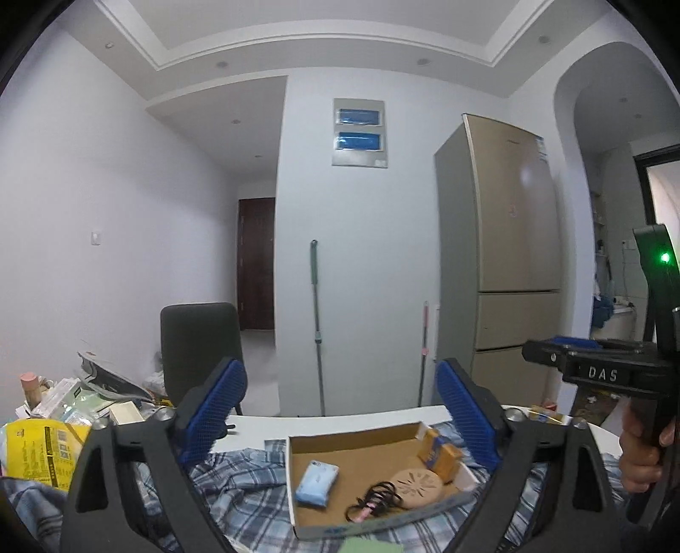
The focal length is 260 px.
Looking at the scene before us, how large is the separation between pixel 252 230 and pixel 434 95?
342.0 centimetres

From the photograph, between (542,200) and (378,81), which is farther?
(378,81)

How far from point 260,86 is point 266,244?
2.765 metres

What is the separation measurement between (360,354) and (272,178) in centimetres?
354.3

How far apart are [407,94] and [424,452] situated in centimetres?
193.0

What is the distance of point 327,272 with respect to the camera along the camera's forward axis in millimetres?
1456

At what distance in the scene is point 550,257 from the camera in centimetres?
95.4

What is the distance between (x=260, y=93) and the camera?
157.7 centimetres

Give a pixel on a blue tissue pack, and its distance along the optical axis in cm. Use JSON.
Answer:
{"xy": [316, 488], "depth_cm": 26.5}

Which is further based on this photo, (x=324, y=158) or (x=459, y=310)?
(x=324, y=158)

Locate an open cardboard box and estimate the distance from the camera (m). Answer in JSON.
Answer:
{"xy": [352, 438], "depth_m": 0.388}

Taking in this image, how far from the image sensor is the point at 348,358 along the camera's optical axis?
1481 mm

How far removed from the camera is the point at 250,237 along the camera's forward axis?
4.059 meters

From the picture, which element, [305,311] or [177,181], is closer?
[305,311]

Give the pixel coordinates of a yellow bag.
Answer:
(43, 446)

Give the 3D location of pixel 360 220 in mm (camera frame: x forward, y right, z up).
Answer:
(1444, 115, 376)

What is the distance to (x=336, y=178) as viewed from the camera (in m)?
1.427

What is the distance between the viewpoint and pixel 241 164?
319.6 centimetres

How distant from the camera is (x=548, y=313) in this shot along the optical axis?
38.28 inches

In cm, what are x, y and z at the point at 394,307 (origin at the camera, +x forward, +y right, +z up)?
(147.3, 31.1, -11.6)
